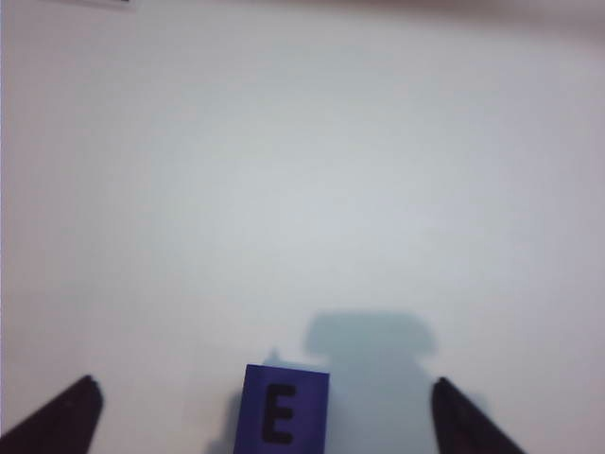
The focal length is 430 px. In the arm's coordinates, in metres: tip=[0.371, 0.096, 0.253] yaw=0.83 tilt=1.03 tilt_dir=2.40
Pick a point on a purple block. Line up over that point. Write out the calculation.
Purple block: at (283, 412)
Going straight down, the gripper lands at: (292, 427)
Offset right in the image ≈ -0.005 m
Offset up in the image ≈ 0.007 m
Image right, in the arm's axes = (cos(yaw), sin(yaw)) = (cos(0.83), sin(0.83)) = (0.675, 0.738)
Image up, in the arm's axes = (-sin(yaw), cos(yaw)) = (-0.738, 0.675)
Move = offset right × image right + offset up × image up = -0.005 × (0.675, 0.738) + 0.007 × (-0.738, 0.675) = (-0.009, 0.001) m
Target = tip + move = (0.371, 0.096) + (-0.009, 0.001) = (0.362, 0.097) m
Distance to move = √((-0.009)² + 0.001²) = 0.009 m
Lined up before moving (within 0.02 m)? 0.009 < 0.02, so yes
